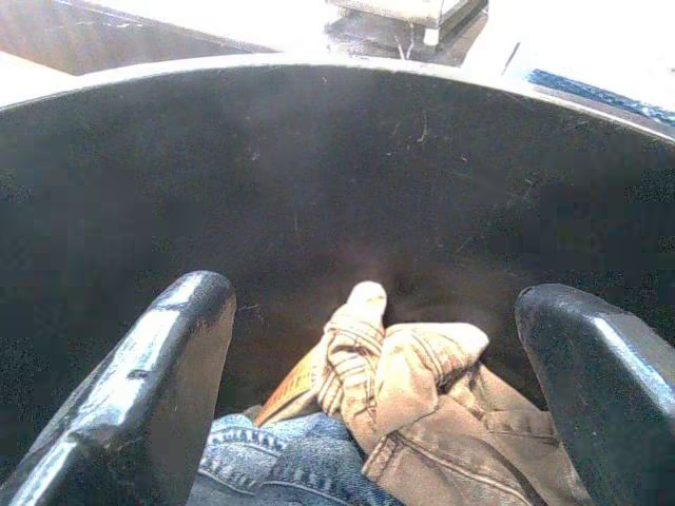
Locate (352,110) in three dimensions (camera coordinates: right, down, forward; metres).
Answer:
(0.005, -0.059, 0.177)

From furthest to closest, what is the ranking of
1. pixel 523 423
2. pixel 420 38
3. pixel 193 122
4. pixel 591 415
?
pixel 420 38 → pixel 523 423 → pixel 193 122 → pixel 591 415

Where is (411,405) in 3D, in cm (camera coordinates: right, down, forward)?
(4.1, 8.8, 24.9)

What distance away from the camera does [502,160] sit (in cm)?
18.7

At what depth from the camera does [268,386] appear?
1.119 ft

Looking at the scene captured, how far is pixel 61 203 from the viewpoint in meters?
0.167

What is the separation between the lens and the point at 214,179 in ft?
0.657

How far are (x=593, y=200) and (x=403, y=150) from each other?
82mm

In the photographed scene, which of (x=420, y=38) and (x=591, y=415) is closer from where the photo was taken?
(x=591, y=415)

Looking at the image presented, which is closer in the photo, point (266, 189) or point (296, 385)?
point (266, 189)

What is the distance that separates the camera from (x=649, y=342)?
2.69 inches

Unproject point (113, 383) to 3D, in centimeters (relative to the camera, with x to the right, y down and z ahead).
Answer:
(-3.2, 1.8, 6.1)

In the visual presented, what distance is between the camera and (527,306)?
0.318 feet

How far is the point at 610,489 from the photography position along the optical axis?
0.071 meters

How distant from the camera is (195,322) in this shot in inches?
2.93

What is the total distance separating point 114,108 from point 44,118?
0.021 m

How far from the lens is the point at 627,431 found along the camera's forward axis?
0.066 metres

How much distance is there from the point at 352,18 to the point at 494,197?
425mm

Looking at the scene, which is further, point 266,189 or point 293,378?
point 293,378

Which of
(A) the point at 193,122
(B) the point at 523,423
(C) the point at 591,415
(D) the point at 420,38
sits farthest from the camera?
(D) the point at 420,38

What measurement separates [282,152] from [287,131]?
1.4 cm

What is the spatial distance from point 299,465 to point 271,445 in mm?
47

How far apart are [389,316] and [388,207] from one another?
0.094 metres
